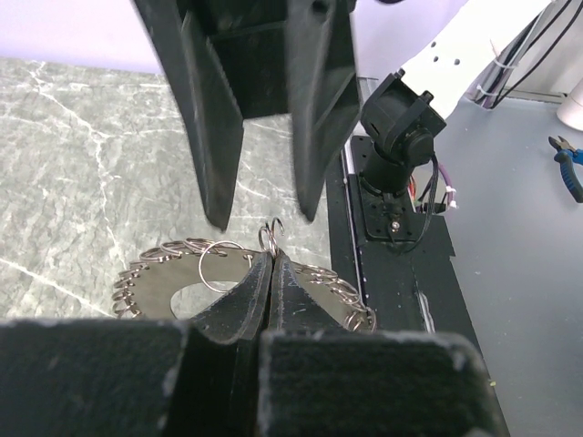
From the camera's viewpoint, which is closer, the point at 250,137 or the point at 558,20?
the point at 250,137

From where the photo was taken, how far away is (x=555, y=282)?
43.5cm

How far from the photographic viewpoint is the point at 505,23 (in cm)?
34.2

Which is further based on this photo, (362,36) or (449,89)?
(362,36)

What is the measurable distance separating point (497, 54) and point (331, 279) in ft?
1.10

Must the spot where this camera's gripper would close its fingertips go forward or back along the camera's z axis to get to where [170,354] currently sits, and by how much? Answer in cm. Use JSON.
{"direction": "back", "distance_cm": 11.7}

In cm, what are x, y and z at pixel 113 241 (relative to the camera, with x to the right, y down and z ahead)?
(-20.2, 2.4, 40.5)

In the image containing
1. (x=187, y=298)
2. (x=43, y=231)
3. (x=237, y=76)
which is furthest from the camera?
(x=43, y=231)

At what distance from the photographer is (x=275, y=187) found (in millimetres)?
488

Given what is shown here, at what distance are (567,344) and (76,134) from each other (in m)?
0.68

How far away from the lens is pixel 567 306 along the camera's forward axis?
16.37 inches

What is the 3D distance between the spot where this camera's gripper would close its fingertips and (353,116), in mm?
84

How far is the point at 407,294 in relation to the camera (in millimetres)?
402

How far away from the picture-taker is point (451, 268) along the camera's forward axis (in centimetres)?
43.0

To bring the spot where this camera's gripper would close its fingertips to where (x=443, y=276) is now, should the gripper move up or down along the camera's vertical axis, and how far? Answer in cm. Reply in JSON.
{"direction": "down", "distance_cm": 4.8}

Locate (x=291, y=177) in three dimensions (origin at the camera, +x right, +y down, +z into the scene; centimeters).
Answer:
(0.1, -6.2, 50.4)

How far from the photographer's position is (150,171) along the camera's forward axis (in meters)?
0.48

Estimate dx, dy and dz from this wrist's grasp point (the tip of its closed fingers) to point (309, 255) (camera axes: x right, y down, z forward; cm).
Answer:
(2.8, 2.3, 27.4)

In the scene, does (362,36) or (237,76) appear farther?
(362,36)

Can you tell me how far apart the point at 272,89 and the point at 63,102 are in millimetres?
516

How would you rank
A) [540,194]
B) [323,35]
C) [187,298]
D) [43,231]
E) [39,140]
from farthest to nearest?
[540,194], [39,140], [43,231], [187,298], [323,35]

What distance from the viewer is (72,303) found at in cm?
35.4

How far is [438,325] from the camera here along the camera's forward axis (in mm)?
381

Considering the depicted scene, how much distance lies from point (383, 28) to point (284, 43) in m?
0.56

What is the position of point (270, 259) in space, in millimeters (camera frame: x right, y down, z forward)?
(-8, 15, 136)

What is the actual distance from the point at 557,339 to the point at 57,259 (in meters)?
0.55

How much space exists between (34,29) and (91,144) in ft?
1.01
